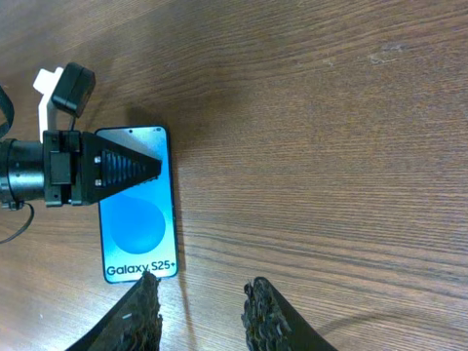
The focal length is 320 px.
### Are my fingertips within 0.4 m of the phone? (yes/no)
Yes.

